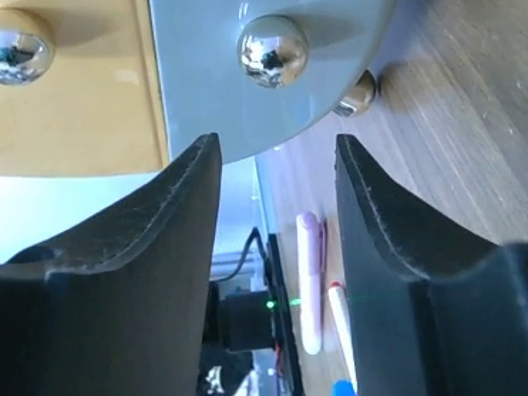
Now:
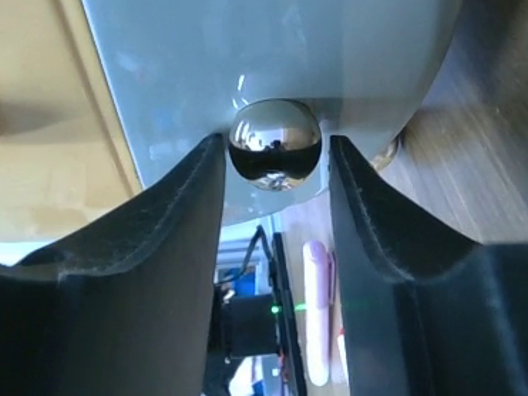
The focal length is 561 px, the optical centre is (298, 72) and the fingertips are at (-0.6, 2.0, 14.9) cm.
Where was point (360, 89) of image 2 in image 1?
[337, 9]
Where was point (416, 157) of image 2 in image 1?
[392, 103]
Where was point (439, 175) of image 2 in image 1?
[415, 121]
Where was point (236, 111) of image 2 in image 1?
[244, 31]
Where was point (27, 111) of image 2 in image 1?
[85, 20]
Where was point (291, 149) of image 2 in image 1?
[285, 57]
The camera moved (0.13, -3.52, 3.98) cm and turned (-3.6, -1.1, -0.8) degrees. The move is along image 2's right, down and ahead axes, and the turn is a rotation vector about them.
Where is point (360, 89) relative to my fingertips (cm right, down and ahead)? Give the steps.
Match in image 1: (337, 9)
Lens distortion: small
Without the rotation = (337, 9) rotated by (3.6, 1.1, 0.8) degrees = (349, -26)
Parallax in y = -26 − 89 = -115 px
Pixels from centre = -26 − 72 = -98 px
Depth = (focal length × move down − pixels from centre × move ahead) / parallax = (561 × (-3.52) − (-98) × 3.98) / (-115) = (-1974.72 − (-390.04)) / (-115) = -1584.68 / (-115) = 13.8 cm
Right of the camera = (x − centre x) × depth / focal length = (360 − 298) × 13.8 / 561 = 1.5 cm
Down from the camera = (y − centre y) × depth / focal length = (89 − 72) × 13.8 / 561 = 0.4 cm
Offset = (right, down, depth) − fingertips = (1.5, 0.4, 13.8) − (-0.6, 2.0, 14.9) = (2.1, -1.6, -1.1) cm
Between the fingers? no
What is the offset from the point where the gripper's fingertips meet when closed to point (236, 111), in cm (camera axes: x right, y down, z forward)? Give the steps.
Match in image 1: (244, 31)
Lens distortion: small
Without the rotation = (244, 31) rotated by (3.6, 1.1, 0.8) degrees = (255, -5)
Parallax in y = -5 − 111 = -116 px
Pixels from centre = -5 − 72 = -77 px
Depth = (focal length × move down − pixels from centre × move ahead) / parallax = (561 × (-3.52) − (-77) × 3.98) / (-116) = (-1974.72 − (-306.46)) / (-116) = -1668.26 / (-116) = 14.4 cm
Right of the camera = (x − centre x) × depth / focal length = (236 − 298) × 14.4 / 561 = -1.6 cm
Down from the camera = (y − centre y) × depth / focal length = (111 − 72) × 14.4 / 561 = 1.0 cm
Offset = (right, down, depth) − fingertips = (-1.6, 1.0, 14.4) − (-0.6, 2.0, 14.9) = (-1.0, -1.0, -0.5) cm
Between the fingers? maybe
